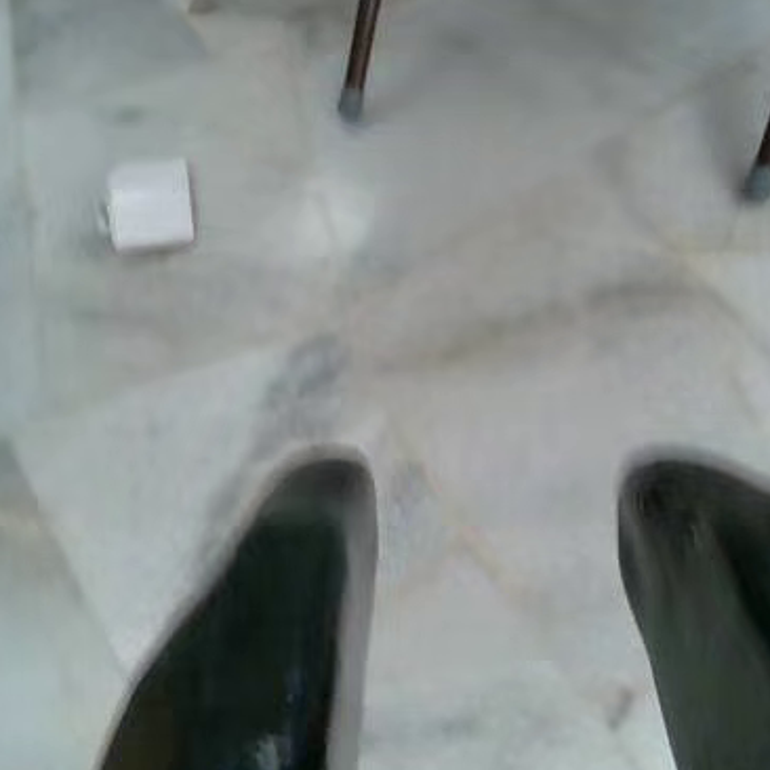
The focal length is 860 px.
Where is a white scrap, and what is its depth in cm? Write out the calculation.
Pixel: (150, 205)
Edges: (145, 158), (153, 249)
Apparent size = sqrt((153 - 145)^2 + (249 - 158)^2) = 91 px
Real size ≈ 9.2 cm
Distance = focal length * real size / apparent size = 860 * 9.2 / 91 = 86.9 cm
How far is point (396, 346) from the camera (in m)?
0.776
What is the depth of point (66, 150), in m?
0.891
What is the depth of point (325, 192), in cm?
85.2
